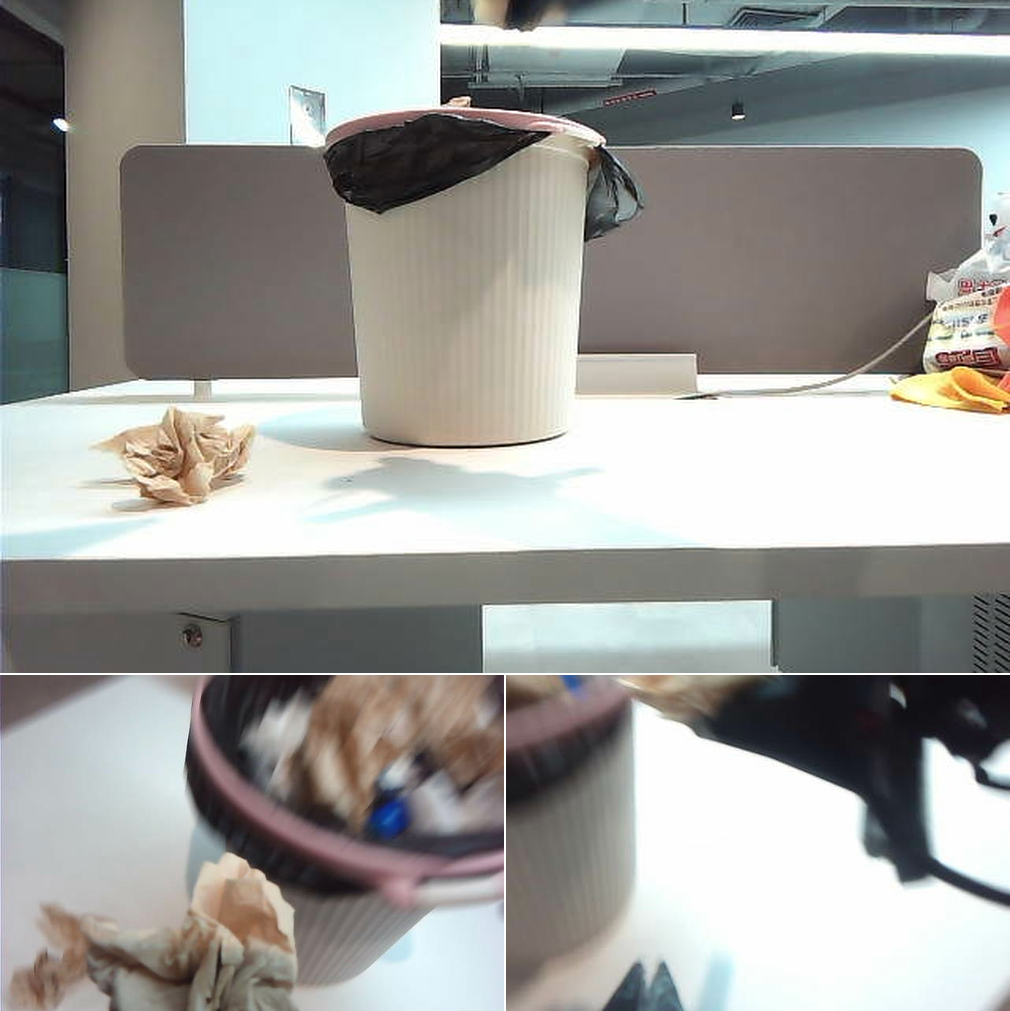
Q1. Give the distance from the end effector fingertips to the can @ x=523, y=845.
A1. 26.8 centimetres

